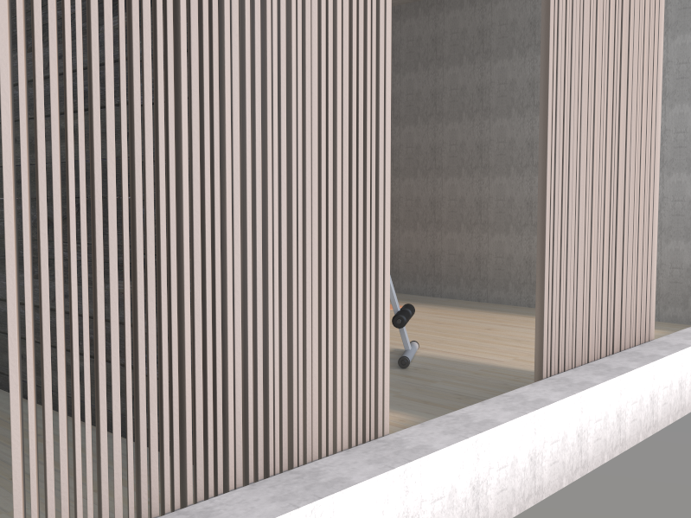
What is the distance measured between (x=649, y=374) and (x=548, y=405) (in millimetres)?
869

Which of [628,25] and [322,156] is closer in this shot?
[322,156]

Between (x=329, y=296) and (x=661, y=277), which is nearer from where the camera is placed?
(x=329, y=296)

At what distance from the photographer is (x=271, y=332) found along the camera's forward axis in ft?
6.13

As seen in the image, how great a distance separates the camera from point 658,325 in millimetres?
5657

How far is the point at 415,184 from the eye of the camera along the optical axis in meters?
7.30

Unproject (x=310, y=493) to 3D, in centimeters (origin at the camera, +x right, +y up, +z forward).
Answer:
(-8, -54, 177)

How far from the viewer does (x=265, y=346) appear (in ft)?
6.20

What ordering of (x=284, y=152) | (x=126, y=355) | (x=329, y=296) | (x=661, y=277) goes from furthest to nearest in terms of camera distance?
(x=661, y=277) > (x=329, y=296) > (x=284, y=152) > (x=126, y=355)

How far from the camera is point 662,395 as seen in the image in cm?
329

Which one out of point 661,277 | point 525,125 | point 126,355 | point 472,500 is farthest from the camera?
point 525,125

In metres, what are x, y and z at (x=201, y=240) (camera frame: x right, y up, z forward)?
(-0.33, 0.04, 1.75)

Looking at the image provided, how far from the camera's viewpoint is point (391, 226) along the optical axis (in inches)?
296

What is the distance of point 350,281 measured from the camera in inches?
82.6

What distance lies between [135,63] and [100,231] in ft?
1.15

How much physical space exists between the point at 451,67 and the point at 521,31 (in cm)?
75

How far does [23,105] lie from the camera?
4.56 ft

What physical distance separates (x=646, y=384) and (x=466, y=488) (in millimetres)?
1313

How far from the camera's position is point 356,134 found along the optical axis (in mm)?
2091

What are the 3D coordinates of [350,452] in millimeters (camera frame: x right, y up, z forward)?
(14, -516, 2047)

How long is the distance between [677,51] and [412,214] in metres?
2.70

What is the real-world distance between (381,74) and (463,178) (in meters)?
4.90

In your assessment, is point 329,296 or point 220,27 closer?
point 220,27
